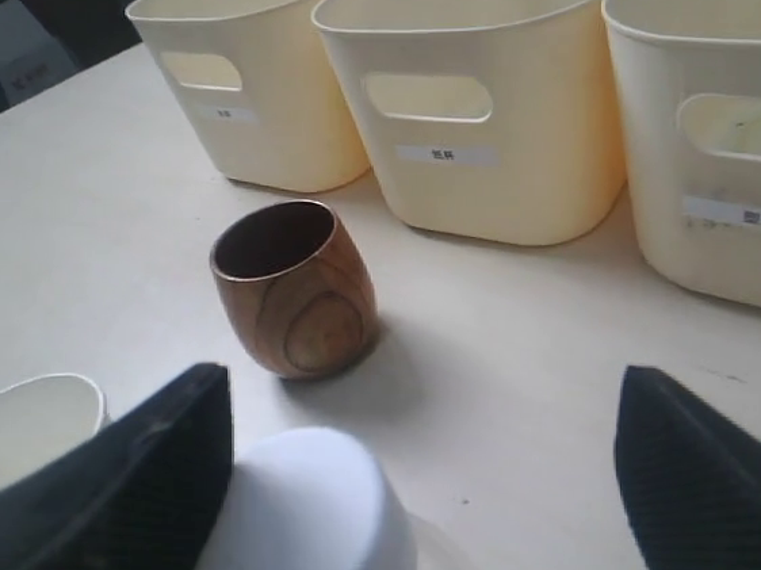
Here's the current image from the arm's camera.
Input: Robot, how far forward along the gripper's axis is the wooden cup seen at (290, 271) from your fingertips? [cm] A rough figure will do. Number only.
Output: 18
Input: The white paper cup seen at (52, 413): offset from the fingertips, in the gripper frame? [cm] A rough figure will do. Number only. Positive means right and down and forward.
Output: -15, 10, 13
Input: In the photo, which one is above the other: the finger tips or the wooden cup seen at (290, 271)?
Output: the wooden cup seen at (290, 271)
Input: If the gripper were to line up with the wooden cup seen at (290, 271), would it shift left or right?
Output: left
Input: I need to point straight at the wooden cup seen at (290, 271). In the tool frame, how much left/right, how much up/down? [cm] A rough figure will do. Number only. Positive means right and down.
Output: -6, 5
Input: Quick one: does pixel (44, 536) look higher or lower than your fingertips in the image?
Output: lower
